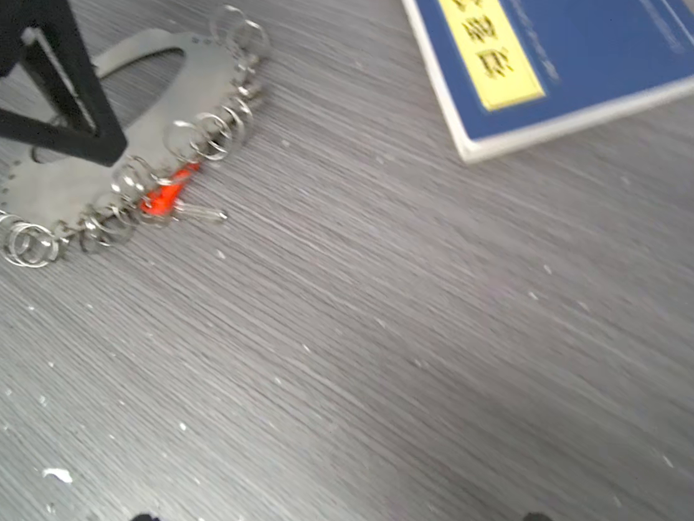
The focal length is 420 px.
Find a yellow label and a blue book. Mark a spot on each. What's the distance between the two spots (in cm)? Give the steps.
Yellow label: at (503, 77), depth ≈ 21.1 cm
Blue book: at (562, 38), depth ≈ 21.5 cm
Gap across the image ≈ 3.8 cm
Depth gap = 21.5 - 21.1 = 0.4 cm
Total distance = √(gap across the image² + depth gap²) = √(3.8² + 0.4²) = 3.8 cm
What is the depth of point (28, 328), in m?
0.230
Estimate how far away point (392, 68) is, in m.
0.242
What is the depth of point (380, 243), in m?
0.212
